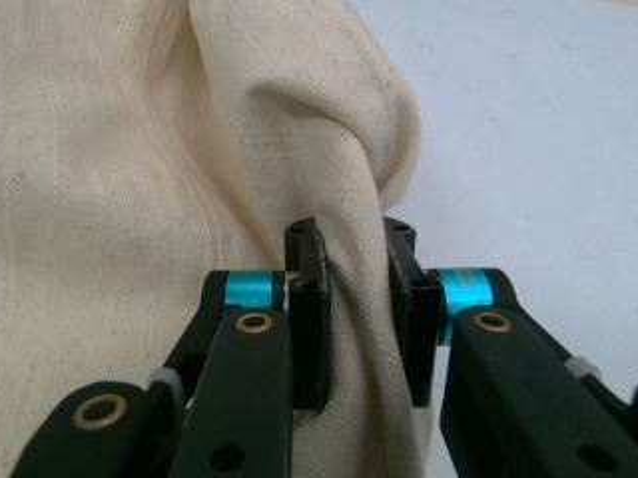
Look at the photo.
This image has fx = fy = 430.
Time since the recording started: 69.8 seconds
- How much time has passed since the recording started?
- It has been 69.8 seconds since the recording started.
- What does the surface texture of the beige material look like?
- Woven, with small flecks
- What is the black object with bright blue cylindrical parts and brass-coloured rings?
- A robot gripper
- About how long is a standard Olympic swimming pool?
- 50 metres
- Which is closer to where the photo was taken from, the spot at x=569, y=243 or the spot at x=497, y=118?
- Between the spot at x=497, y=118 and the spot at x=569, y=243, the nearer to the camera turns out to be the spot at x=569, y=243.
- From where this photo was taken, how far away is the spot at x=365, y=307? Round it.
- The spot at x=365, y=307 is at a depth of 3 inches.
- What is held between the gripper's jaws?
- A fold of beige fabric
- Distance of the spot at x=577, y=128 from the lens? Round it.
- The camera sees the spot at x=577, y=128 at a depth of 7 inches.
